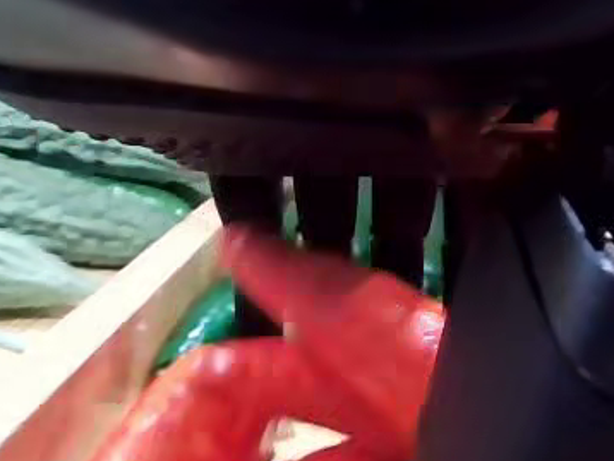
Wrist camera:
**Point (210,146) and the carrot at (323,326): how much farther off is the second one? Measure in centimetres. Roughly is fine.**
2 centimetres.

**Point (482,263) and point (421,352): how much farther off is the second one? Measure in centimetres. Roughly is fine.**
3 centimetres.

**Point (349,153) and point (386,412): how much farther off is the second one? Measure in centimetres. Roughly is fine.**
2 centimetres.

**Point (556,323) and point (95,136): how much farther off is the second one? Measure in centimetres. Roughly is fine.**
3 centimetres.

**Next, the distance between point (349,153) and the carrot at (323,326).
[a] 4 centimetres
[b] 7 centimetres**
[a] 4 centimetres

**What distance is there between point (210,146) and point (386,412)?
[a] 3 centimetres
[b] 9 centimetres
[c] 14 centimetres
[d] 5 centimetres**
[d] 5 centimetres

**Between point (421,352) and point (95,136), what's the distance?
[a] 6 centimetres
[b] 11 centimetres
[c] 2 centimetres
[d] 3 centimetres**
[a] 6 centimetres

